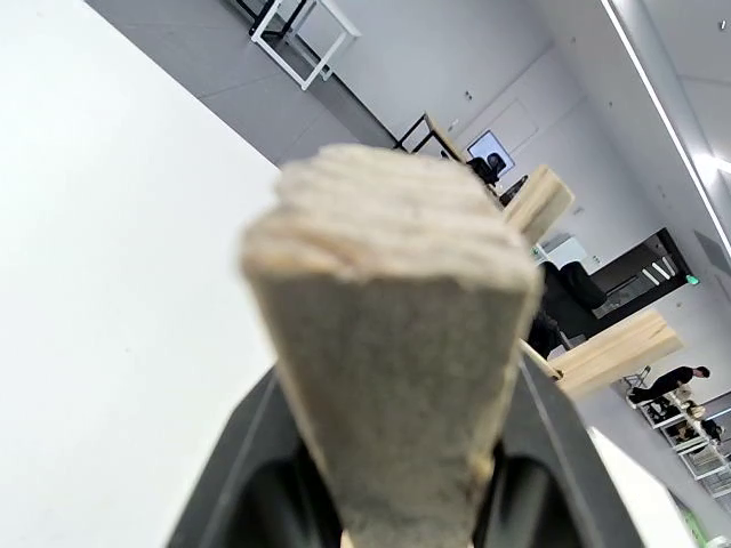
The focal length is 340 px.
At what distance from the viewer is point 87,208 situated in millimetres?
263

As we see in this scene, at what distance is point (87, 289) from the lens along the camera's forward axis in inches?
8.81

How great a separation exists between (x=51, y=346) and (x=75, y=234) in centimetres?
9.4

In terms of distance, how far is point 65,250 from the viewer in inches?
9.05

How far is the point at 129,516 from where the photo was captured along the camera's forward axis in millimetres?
172

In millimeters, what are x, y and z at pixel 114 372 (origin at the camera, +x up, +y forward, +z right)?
(-48, 206, -155)

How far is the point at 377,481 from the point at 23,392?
20.7cm

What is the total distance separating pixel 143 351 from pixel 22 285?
73 millimetres

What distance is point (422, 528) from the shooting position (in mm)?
66

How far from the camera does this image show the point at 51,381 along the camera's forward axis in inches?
7.09

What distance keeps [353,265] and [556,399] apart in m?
0.04

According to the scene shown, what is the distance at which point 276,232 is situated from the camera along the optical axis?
0.05 metres

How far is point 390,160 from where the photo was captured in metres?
0.07

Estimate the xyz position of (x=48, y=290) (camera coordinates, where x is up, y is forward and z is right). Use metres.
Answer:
(0.001, 0.206, -0.196)

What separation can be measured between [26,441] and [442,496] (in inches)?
8.05

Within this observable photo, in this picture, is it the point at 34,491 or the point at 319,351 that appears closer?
the point at 319,351

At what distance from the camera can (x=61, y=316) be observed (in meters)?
0.20

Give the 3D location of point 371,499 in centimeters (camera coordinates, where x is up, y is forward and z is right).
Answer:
(-3.7, 6.3, -0.1)

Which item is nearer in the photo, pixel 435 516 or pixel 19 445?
pixel 435 516

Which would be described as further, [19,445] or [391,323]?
[19,445]

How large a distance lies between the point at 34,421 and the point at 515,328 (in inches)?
8.93
